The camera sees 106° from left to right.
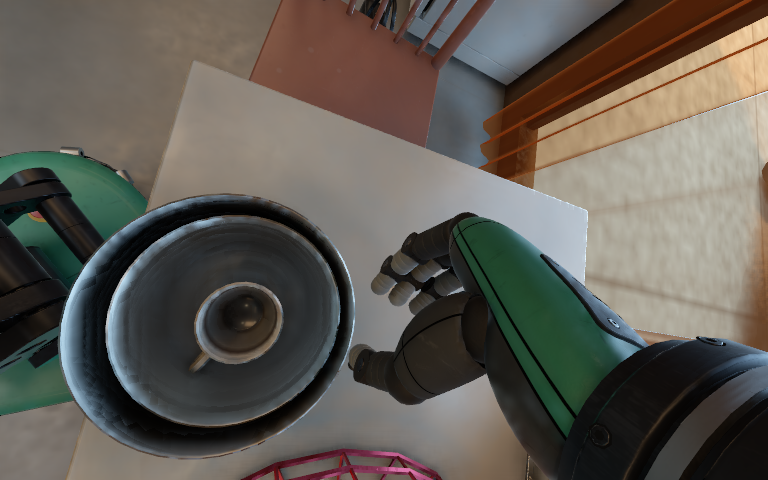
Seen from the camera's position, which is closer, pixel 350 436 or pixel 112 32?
pixel 350 436

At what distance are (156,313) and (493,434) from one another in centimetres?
41.1

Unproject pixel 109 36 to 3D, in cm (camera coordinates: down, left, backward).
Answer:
(-60.7, 81.9, -86.0)

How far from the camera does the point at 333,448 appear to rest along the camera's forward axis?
0.299 m

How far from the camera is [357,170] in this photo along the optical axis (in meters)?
0.335

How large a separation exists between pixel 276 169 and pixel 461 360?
272 mm

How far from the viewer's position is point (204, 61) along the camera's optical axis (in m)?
0.956

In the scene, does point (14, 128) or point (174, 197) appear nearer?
point (174, 197)

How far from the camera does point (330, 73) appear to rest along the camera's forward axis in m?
0.645

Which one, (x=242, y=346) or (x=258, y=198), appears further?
(x=242, y=346)

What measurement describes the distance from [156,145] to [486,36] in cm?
130.8

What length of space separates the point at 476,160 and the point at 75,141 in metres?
1.439

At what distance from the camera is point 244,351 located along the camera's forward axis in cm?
23.5

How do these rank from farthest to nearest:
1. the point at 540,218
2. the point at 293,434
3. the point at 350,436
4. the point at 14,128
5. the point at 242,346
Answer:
the point at 14,128 > the point at 540,218 > the point at 350,436 > the point at 293,434 > the point at 242,346

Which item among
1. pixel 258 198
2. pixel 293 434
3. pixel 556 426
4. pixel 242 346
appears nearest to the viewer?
pixel 556 426

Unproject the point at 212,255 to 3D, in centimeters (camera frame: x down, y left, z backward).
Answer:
(1.4, 15.1, -25.4)

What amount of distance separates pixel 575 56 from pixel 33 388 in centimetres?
187.0

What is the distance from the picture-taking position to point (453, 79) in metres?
1.375

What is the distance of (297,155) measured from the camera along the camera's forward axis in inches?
12.18

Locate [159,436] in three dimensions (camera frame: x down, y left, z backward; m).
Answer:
(0.130, 0.149, -0.191)

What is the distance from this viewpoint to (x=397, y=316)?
34.0cm

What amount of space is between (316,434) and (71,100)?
1132mm

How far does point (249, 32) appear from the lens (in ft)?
3.348
